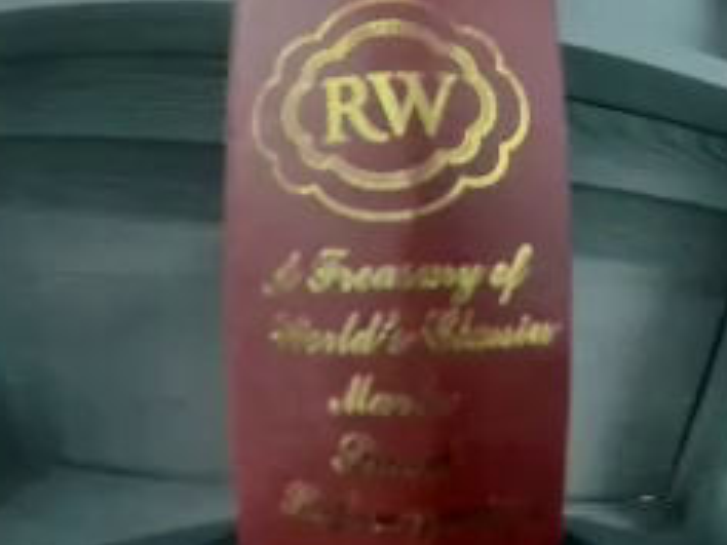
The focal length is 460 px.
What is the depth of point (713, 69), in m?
0.163
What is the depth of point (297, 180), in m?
0.063
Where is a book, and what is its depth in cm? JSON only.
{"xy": [395, 229], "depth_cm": 6.1}
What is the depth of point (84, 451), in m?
0.343
